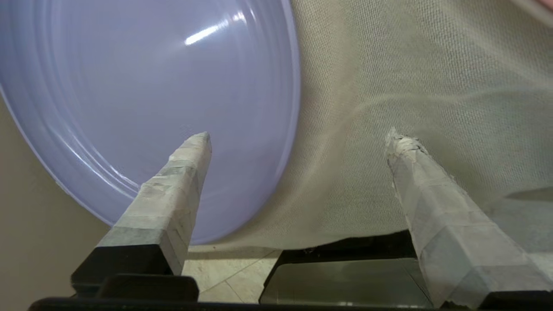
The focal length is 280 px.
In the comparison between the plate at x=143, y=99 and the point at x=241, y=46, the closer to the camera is the point at x=241, y=46.
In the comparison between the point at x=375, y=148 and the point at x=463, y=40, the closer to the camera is the point at x=463, y=40.
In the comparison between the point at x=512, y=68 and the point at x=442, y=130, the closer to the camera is the point at x=512, y=68.
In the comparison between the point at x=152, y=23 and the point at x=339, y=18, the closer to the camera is the point at x=339, y=18.
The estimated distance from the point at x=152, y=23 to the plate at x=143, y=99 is 5cm.
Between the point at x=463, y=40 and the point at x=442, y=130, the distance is 4cm.
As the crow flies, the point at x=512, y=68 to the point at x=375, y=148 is 6cm.
